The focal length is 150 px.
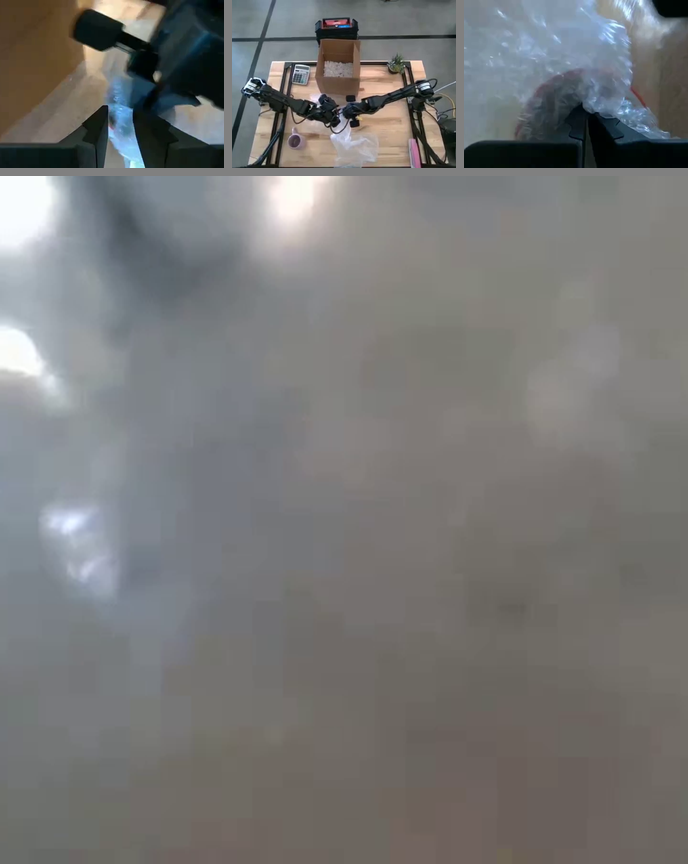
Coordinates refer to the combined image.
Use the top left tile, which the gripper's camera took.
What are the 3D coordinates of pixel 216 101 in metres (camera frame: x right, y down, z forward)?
(0.064, 0.011, 0.094)

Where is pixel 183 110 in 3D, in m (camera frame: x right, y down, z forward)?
(0.140, 0.051, 0.297)

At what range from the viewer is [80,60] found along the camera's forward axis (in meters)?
0.32

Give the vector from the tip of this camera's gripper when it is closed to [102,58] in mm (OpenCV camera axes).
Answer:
(-30, -79, 247)

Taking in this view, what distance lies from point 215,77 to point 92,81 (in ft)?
0.84

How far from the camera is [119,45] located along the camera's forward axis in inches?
5.78

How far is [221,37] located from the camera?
0.07 metres

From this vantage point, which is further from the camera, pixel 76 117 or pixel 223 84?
pixel 76 117

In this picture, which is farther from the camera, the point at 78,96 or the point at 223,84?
the point at 78,96

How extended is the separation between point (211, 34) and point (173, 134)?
0.170 ft

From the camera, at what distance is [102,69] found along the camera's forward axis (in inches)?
13.39

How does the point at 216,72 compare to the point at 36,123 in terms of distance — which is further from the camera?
the point at 36,123

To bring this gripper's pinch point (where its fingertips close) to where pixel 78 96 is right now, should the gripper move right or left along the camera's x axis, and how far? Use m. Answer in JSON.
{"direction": "left", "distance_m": 0.074}

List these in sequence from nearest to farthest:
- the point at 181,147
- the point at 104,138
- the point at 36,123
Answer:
the point at 181,147 → the point at 104,138 → the point at 36,123

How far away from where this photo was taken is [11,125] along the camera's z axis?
24.8 centimetres

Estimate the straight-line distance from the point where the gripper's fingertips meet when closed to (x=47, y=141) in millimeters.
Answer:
194

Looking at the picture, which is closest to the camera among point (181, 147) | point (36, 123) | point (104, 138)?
point (181, 147)

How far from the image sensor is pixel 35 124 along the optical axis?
0.26 m

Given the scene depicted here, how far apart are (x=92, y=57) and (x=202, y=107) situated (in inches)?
10.09

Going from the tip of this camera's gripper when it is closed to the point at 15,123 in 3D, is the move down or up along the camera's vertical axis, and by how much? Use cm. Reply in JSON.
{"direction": "down", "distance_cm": 4.9}

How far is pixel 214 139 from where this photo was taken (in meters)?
0.27

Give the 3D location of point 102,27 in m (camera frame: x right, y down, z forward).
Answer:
(-0.008, -0.049, 0.131)

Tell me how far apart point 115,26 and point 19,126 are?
0.24m

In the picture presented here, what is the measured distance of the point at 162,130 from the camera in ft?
0.23

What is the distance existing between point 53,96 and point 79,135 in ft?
0.82

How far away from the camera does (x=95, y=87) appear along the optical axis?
312 mm

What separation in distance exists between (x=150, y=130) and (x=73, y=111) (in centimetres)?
22.6
